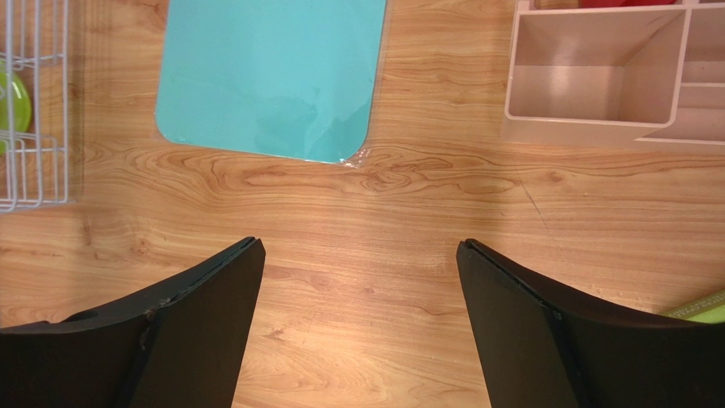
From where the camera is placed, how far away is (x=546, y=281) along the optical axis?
0.313 feet

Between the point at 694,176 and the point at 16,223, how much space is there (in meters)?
0.745

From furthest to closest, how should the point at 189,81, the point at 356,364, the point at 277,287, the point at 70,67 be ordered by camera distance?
the point at 70,67
the point at 189,81
the point at 277,287
the point at 356,364

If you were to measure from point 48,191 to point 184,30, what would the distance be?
0.931 ft

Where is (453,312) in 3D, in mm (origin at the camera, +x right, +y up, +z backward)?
(78, -92, -315)

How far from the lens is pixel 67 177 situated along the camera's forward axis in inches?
17.67

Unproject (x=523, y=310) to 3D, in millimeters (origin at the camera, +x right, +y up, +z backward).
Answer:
(38, -25, -88)

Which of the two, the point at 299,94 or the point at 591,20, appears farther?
the point at 299,94

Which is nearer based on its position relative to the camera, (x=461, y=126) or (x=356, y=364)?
(x=461, y=126)

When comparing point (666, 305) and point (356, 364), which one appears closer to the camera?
point (666, 305)

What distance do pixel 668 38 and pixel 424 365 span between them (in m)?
0.287

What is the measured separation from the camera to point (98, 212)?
444 mm

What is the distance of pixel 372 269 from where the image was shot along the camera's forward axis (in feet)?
1.105

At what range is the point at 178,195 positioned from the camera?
40.6 centimetres

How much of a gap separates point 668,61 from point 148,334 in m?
0.268

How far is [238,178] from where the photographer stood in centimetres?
38.1

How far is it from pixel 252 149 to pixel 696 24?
1.130ft

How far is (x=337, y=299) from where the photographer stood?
348 mm

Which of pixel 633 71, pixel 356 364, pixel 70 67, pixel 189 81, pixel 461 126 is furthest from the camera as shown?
pixel 70 67

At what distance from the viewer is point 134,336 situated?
0.068 meters

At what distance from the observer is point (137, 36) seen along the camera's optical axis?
42.2 cm

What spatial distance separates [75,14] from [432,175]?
49.0cm

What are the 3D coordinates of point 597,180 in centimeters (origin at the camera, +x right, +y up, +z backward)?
(17.9, 1.8, -28.0)
